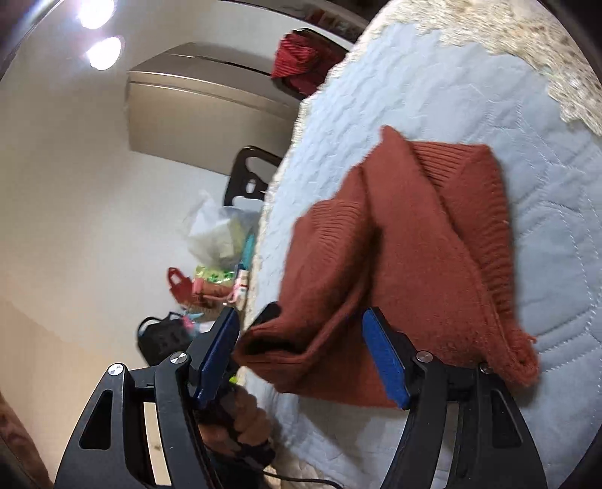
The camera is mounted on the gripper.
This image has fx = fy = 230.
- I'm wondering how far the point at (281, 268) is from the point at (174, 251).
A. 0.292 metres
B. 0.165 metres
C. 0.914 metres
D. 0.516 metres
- C.
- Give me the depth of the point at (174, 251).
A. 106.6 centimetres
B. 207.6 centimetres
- A.
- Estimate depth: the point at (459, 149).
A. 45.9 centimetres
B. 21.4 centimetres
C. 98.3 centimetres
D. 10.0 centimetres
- D.
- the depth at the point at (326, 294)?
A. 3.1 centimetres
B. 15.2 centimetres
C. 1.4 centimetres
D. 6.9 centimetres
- B.
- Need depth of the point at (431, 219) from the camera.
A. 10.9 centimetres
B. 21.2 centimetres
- A.
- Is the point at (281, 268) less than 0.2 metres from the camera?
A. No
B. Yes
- A.
